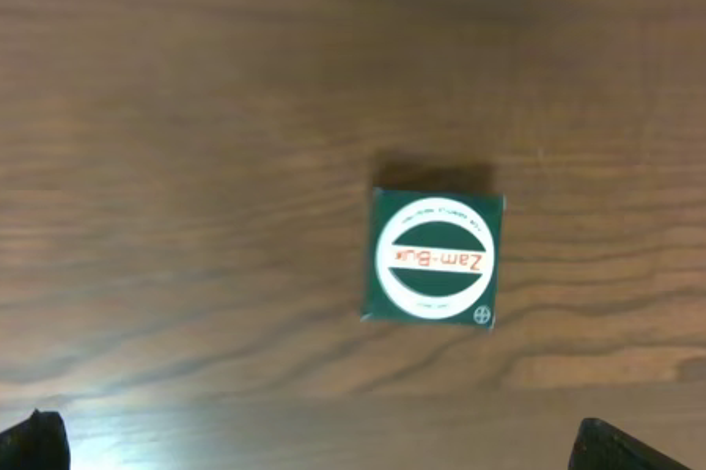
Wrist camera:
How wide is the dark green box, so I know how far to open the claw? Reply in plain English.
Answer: Around 6.1 centimetres, I'd say.
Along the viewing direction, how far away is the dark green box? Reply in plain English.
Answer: Looks like 23.5 centimetres.
